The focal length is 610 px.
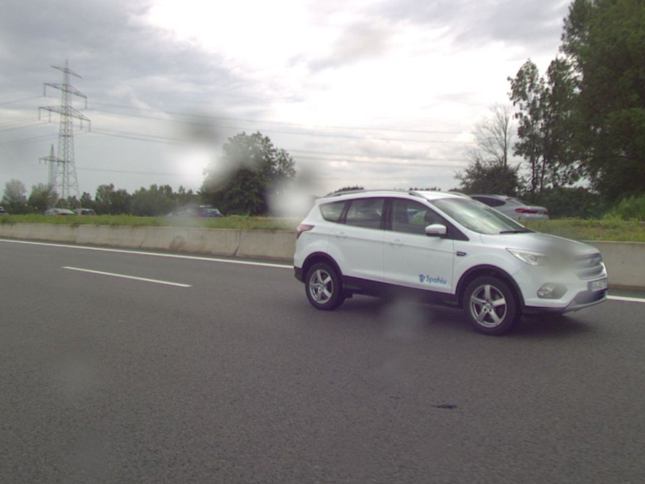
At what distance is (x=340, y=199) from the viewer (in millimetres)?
10406

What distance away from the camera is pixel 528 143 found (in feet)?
201

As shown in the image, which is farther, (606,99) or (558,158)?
(606,99)

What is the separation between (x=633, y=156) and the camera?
71795 millimetres

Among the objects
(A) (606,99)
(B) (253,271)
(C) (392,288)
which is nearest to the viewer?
(C) (392,288)

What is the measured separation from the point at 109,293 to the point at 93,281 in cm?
206

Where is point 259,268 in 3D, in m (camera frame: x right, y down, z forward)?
(-0.99, 0.40, 9.74)

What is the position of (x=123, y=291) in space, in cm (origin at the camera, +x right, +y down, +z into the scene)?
(-361, 86, 1136)

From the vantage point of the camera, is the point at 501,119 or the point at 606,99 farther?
the point at 606,99

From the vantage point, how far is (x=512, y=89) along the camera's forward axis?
62.6 meters

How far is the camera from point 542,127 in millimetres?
62749

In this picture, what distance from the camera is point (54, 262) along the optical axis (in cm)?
1805

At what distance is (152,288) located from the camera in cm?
1171

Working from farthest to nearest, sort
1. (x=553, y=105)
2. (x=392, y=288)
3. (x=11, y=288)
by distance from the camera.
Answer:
(x=553, y=105) → (x=11, y=288) → (x=392, y=288)

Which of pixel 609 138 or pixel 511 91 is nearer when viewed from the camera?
pixel 511 91

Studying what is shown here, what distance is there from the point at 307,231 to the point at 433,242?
6.02 feet

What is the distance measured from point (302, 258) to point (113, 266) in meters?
9.32

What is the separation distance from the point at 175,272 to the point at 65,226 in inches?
657

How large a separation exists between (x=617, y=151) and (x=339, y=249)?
68.5 metres

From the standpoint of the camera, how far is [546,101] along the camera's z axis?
62.4 meters

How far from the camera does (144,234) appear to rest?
23.3 meters

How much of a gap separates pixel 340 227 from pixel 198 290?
12.6 feet

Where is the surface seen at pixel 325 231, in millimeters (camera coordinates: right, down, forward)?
(49, -158, 8835)
